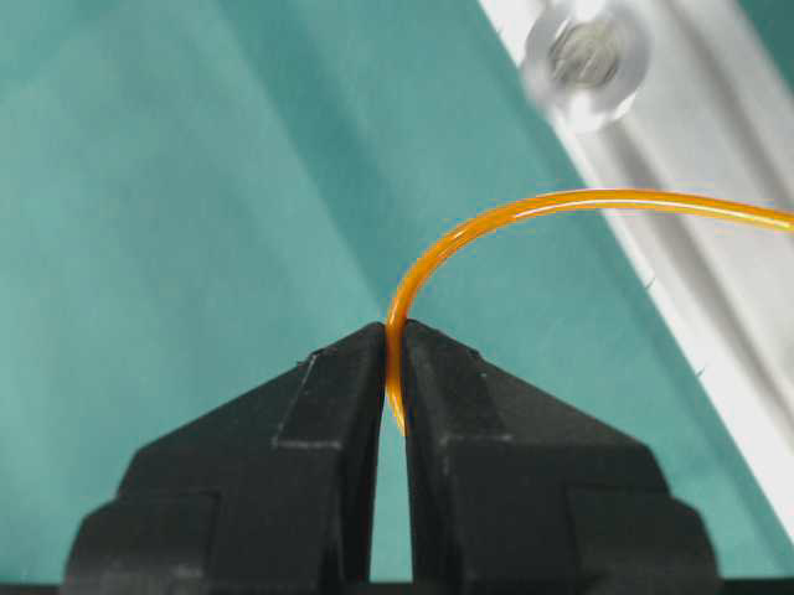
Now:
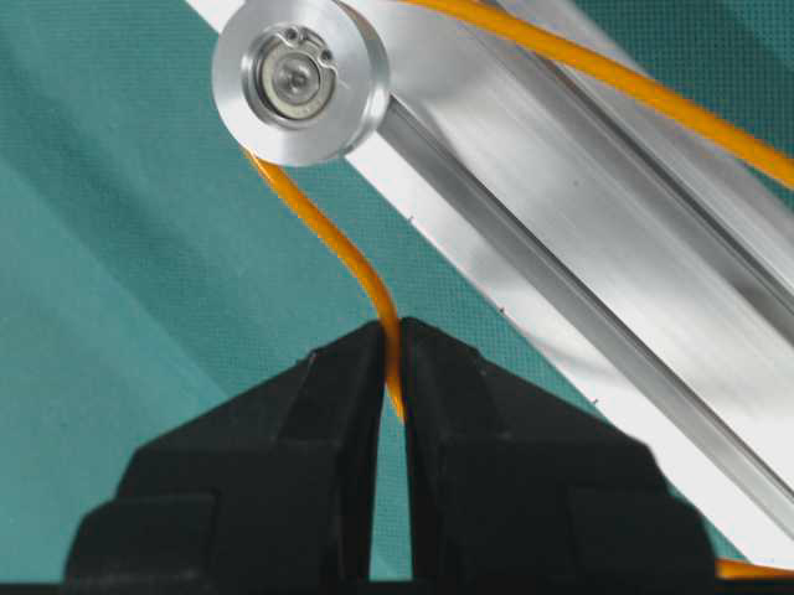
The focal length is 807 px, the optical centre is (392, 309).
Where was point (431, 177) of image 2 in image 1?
[627, 171]
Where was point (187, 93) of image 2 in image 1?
[435, 59]
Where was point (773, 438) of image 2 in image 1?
out of view
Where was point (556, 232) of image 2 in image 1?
[711, 238]
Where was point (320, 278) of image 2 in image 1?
[494, 232]
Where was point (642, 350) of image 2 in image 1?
[750, 346]
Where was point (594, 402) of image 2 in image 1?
[699, 373]
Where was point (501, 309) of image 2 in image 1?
[649, 286]
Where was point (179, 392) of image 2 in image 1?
[342, 294]
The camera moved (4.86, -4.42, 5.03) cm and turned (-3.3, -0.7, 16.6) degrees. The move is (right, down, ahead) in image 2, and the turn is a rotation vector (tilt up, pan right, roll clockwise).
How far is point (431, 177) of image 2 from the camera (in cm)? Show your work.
Match in image 1: (627, 171)
Lens distortion: small
Corrected for the turn = (627, 171) rotated by (3.3, 0.7, -16.6) degrees = (584, 58)
Shift in x = 584 - 431 = 153 px
Pixels from centre = 584 - 392 = 192 px
Depth = (focal length * move right - pixels from centre * move ahead) / shift = (807 * 4.86 - 192 * 5.03) / 153 = (3922.02 - 965.76) / 153 = 2956.26 / 153 = 19.3 cm
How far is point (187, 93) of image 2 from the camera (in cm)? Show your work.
Match in image 1: (435, 59)
Lens distortion: small
Corrected for the turn = (435, 59) rotated by (3.3, 0.7, -16.6) degrees = (364, 4)
Shift in x = 364 - 187 = 177 px
Pixels from centre = 364 - 392 = -28 px
Depth = (focal length * move right - pixels from centre * move ahead) / shift = (807 * 4.86 - (-28) * 5.03) / 177 = (3922.02 - (-140.84)) / 177 = 4062.86 / 177 = 23.0 cm
